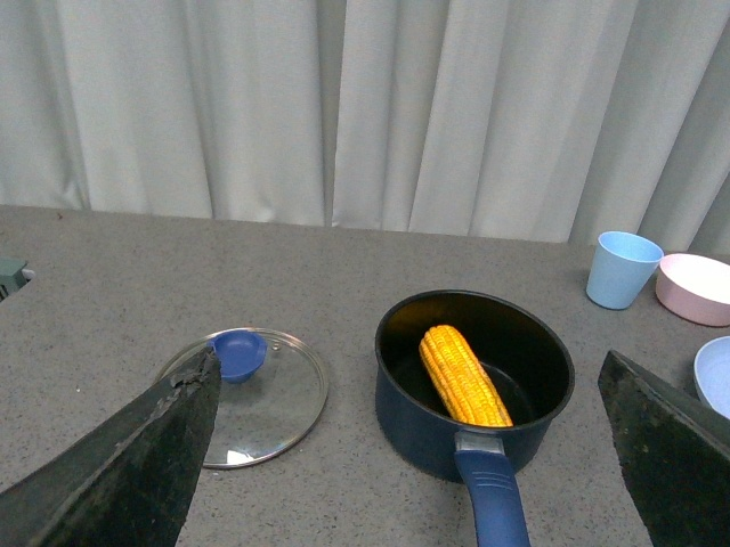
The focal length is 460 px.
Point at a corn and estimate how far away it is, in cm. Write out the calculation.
Pixel: (462, 382)
Edges: (439, 393), (484, 369)
Size in pixels = sqrt((484 - 439)^2 + (393 - 369)^2) = 51 px
True size: about 4.4 cm
Depth = focal length * true size / size in pixels = 460 * 4.4 / 51 = 39.7 cm
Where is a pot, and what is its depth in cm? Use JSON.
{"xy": [526, 359], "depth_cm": 44.2}
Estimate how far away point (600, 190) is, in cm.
71.9
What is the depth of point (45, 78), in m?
0.642
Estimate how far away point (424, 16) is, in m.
0.578
